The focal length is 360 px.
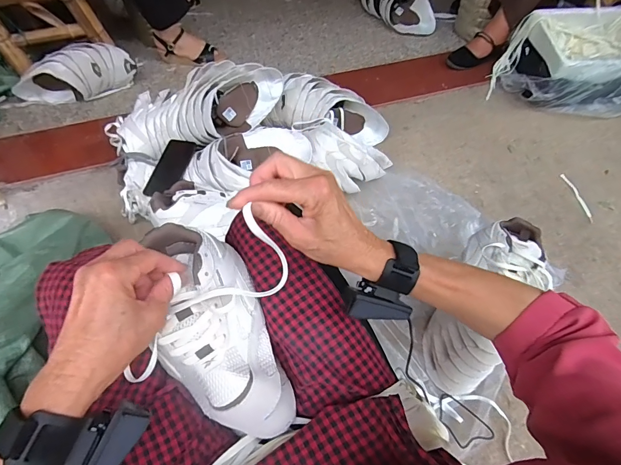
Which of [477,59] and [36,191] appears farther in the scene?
[477,59]

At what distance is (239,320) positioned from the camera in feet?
1.26

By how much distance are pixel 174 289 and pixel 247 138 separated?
608 mm

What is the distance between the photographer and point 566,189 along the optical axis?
3.241 feet

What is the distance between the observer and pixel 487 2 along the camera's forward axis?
1.17 meters

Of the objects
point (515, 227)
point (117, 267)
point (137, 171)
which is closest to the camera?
point (117, 267)

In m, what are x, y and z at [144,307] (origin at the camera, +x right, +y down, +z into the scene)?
(-0.140, 0.063, 0.311)

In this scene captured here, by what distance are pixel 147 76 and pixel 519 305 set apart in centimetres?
130.4

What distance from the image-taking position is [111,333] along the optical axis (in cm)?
28.2

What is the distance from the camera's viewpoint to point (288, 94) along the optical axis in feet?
3.20

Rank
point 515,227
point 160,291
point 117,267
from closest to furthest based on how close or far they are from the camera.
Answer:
point 117,267
point 160,291
point 515,227

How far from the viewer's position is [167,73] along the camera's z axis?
4.059 feet

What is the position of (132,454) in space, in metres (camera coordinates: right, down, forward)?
(-0.169, 0.212, 0.351)

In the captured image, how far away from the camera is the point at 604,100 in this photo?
1.04m

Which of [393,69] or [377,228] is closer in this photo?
[377,228]

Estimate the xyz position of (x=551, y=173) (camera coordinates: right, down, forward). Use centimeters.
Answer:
(70.2, -17.3, 102.3)

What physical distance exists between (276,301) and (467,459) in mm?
566

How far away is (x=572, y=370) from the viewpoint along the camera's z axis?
0.940ft

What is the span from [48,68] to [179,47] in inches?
14.94

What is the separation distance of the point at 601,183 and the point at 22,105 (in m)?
1.75

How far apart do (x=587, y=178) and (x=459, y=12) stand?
0.76 meters

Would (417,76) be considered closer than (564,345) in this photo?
No

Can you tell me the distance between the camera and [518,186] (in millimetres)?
1010
